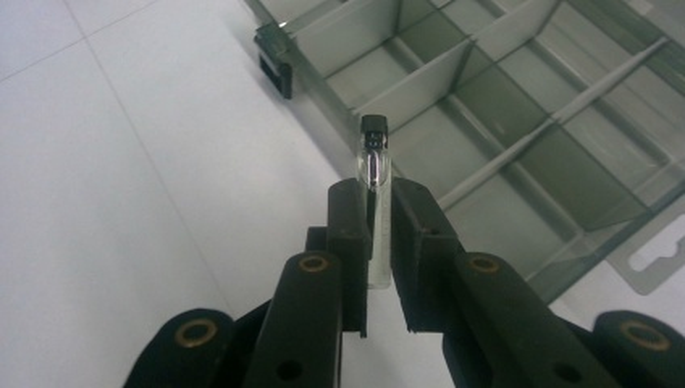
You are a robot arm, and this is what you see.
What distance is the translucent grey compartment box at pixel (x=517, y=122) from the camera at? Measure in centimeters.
roughly 15.5 cm
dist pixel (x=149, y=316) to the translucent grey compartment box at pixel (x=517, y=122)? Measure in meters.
roughly 0.189 m
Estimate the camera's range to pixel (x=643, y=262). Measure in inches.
roughly 6.2 in
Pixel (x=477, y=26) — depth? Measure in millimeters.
roughly 202 mm
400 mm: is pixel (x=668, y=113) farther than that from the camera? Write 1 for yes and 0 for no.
0
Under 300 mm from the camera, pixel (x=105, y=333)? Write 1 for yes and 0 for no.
1
